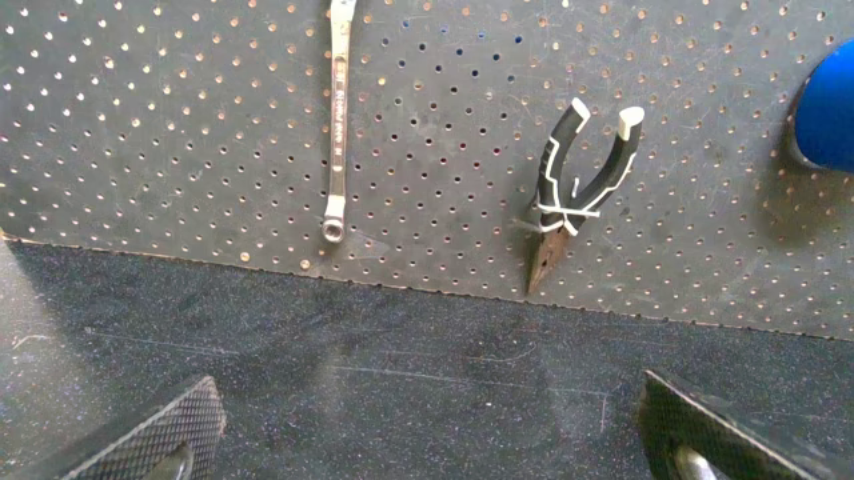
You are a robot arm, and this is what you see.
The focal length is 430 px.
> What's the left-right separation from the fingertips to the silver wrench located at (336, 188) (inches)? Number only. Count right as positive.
-2.9
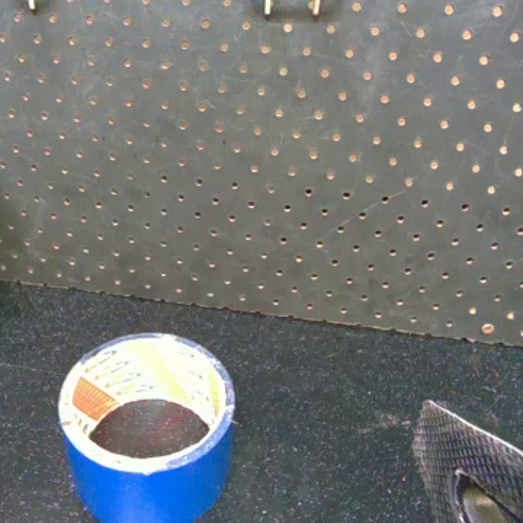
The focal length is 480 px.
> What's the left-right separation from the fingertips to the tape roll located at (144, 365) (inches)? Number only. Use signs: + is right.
-1.6
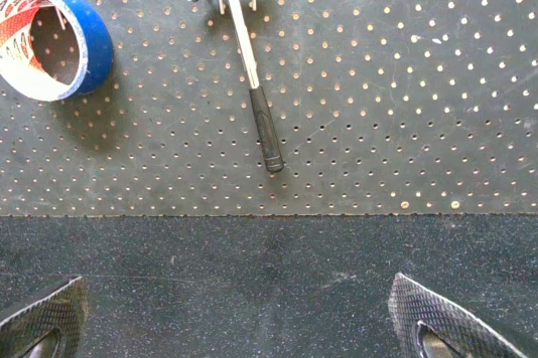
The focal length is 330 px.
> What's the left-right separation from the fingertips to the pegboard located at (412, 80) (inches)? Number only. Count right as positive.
5.4
